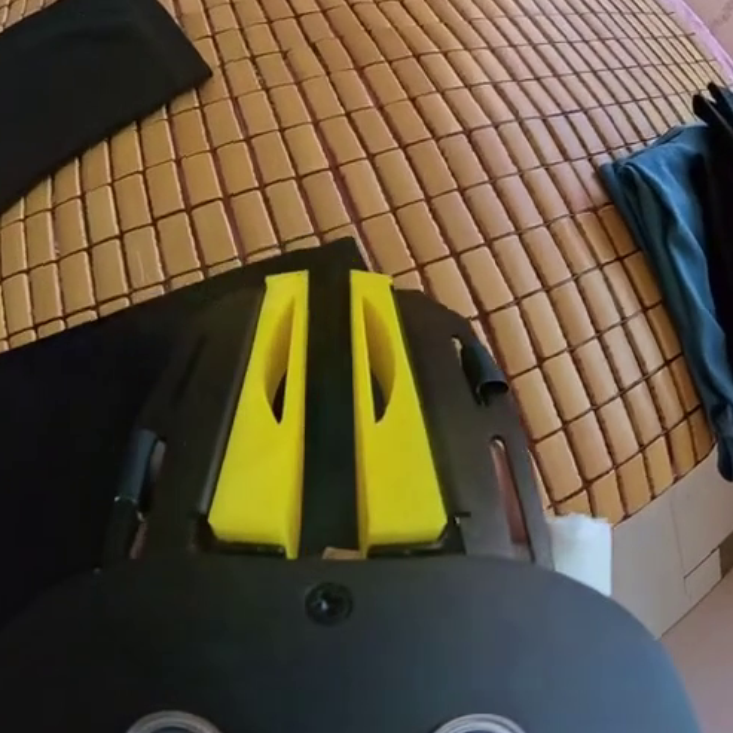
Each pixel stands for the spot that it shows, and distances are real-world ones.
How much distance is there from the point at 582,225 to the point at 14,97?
487 mm

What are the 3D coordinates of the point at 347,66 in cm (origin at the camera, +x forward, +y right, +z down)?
(26.7, -1.2, -23.1)

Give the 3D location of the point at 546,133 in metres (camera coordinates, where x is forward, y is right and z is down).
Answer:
(0.280, 0.148, -0.177)

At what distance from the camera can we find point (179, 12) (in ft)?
0.854

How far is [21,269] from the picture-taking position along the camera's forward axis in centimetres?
22.4

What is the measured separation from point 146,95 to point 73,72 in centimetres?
9.1

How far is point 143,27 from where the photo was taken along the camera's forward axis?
0.248 metres

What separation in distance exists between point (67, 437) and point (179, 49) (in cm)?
30.5

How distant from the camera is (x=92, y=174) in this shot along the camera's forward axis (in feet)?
0.777

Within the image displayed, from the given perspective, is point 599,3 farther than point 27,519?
Yes

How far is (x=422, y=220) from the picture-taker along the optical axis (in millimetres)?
259

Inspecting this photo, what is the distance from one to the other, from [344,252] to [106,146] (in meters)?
0.200

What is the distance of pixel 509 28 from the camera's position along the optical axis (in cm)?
29.3

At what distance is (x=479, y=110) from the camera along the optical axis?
27.2 centimetres

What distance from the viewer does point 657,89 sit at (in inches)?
12.19

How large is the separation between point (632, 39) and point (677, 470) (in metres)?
0.442

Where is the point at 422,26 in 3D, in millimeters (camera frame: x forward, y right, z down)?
(282, 57, -291)

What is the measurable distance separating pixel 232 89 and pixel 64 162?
5.62 inches

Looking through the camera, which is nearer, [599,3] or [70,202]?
[70,202]

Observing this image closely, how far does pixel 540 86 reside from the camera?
287 millimetres
